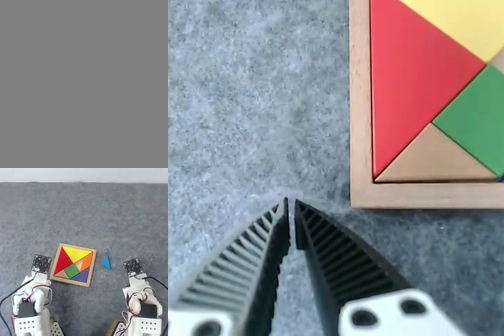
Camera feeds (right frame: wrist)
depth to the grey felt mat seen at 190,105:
6.6 in
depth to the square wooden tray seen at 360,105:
5.7 in
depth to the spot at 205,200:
6.1 in
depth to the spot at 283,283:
5.6 in
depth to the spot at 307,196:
5.9 in
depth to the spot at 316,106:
6.2 in
